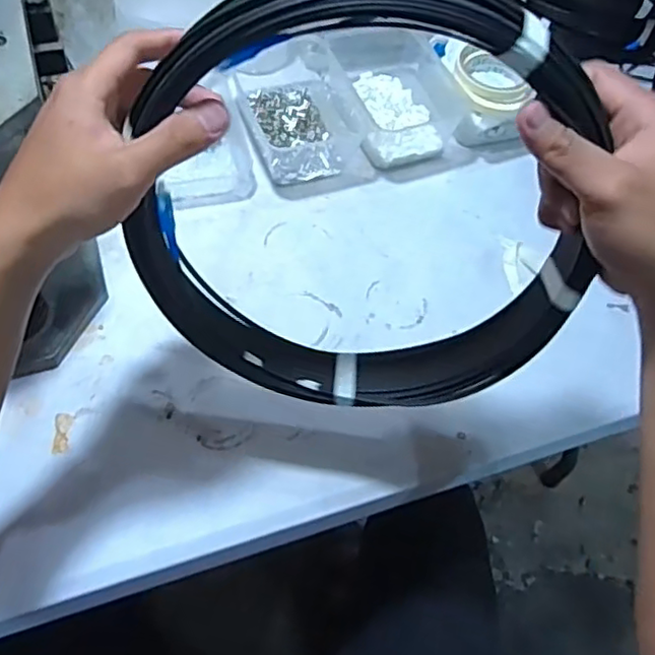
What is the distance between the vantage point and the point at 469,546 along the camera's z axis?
701mm

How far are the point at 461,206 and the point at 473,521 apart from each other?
1.121ft

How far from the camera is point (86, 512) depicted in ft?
1.555

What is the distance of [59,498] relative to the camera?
0.477 m

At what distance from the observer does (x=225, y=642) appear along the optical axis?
105.9 cm

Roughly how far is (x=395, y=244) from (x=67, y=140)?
0.405m

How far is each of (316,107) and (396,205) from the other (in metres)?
0.164

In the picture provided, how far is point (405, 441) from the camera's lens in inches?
21.11

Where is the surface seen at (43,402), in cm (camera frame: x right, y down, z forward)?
(-23.4, 5.7, 51.4)

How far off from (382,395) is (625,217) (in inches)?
7.87

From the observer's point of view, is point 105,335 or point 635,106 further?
point 105,335

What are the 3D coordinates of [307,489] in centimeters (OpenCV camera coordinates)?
(-1.8, 12.0, 50.4)

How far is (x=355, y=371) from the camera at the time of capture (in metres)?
0.455

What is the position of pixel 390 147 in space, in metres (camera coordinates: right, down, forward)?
(0.066, -0.203, 0.683)

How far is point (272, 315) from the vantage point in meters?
0.585

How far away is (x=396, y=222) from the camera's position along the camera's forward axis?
66.6 cm

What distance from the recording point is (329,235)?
0.647 meters

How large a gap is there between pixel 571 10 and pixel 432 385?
2.060 feet

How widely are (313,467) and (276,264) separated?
0.204 meters
